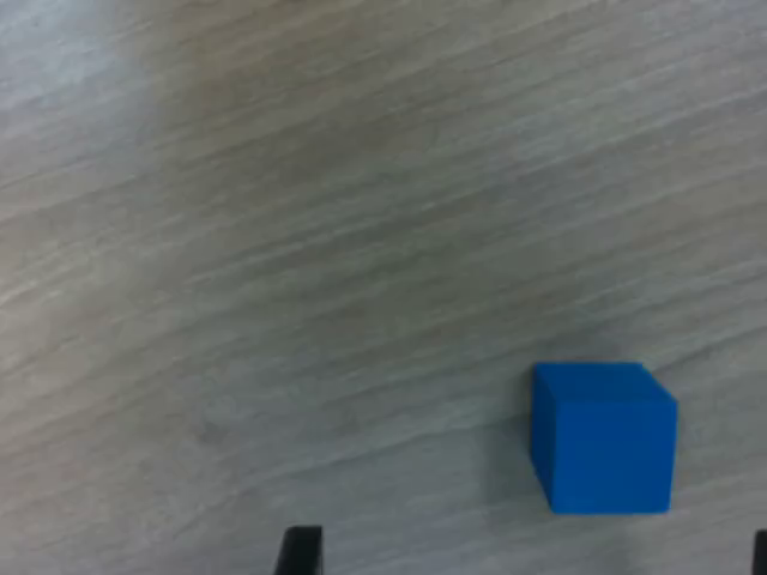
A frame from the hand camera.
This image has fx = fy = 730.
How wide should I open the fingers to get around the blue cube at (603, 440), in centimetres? approximately 3.3 cm
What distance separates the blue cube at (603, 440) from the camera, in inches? approximately 6.1 in
